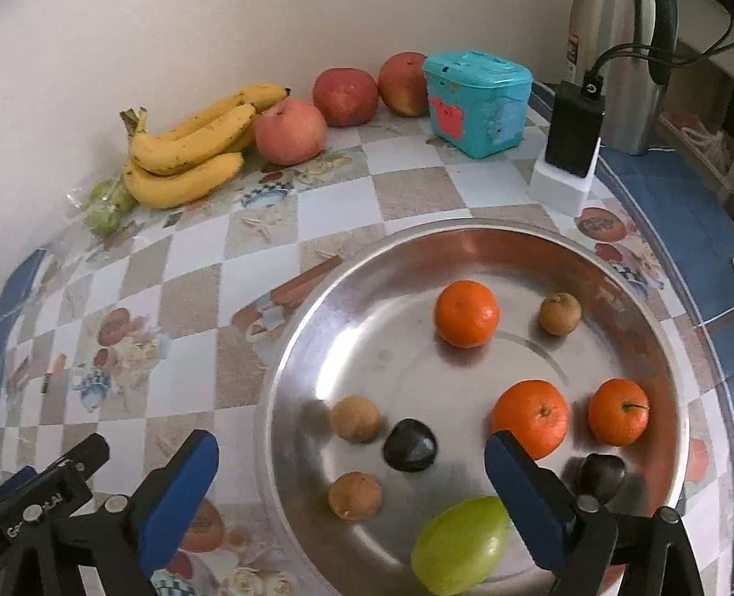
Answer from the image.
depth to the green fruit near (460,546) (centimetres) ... 10.6
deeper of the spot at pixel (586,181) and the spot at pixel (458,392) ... spot at pixel (586,181)
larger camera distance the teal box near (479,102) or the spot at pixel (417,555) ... teal box near (479,102)
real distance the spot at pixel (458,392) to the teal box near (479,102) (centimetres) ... 22.4
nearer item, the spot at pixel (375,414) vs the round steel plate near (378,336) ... spot at pixel (375,414)
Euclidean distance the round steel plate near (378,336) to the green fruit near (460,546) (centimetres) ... 12.5
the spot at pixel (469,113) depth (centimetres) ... 24.2
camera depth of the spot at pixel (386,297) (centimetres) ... 20.3
